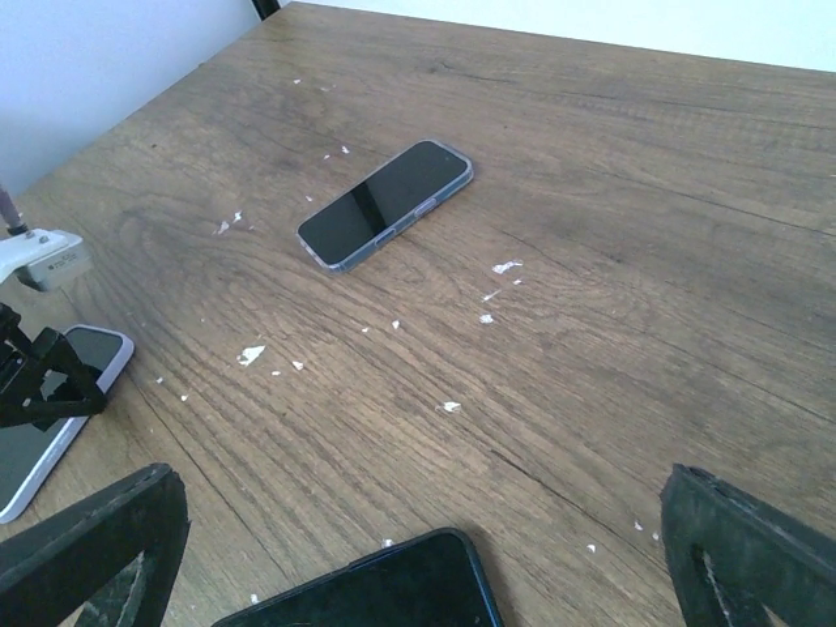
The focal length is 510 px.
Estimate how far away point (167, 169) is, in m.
0.58
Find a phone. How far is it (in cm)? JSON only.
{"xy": [427, 173], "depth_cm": 43.2}
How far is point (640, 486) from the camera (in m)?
0.26
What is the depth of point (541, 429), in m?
0.29
